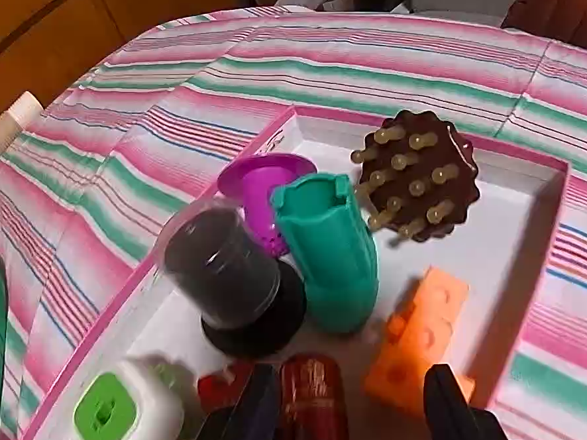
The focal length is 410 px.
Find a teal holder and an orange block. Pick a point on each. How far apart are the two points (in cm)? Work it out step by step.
Teal holder: at (334, 260), depth ≈ 17.2 cm
Orange block: at (426, 327), depth ≈ 16.0 cm
Gap across the image ≈ 4.6 cm
Depth gap = 17.2 - 16.0 = 1.2 cm
Straight-line distance = sqrt(gap across the image^2 + depth gap^2) = sqrt(4.6^2 + 1.2^2) = 4.8 cm
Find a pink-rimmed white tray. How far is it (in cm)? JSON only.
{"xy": [549, 194], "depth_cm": 19.7}
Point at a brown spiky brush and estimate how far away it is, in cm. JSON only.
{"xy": [420, 184], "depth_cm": 17.5}
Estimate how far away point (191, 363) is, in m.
0.199
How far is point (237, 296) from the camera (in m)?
0.166
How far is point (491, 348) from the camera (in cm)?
16.6
